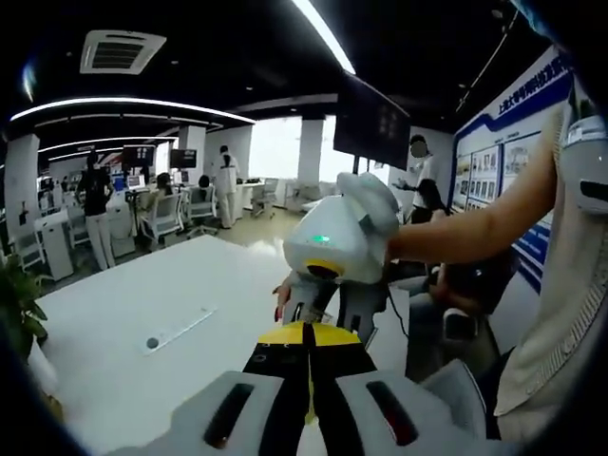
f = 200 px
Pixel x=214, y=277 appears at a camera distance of 73.6 cm.
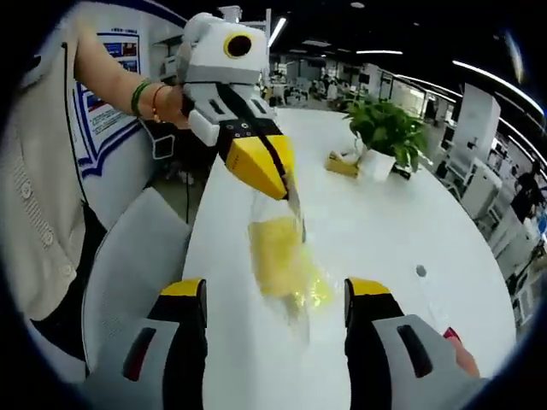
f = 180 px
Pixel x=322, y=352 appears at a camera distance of 23.6 cm.
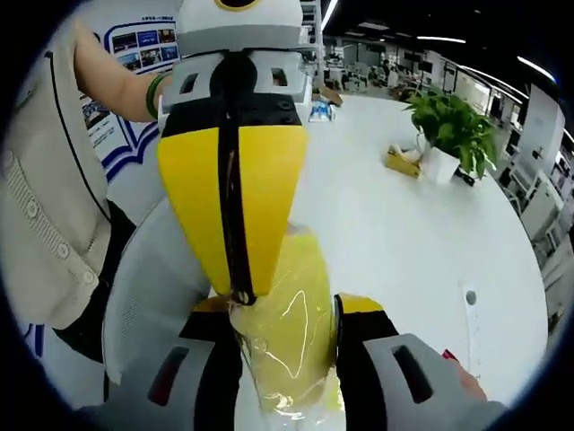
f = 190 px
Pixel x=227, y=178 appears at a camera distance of 6.7 cm.
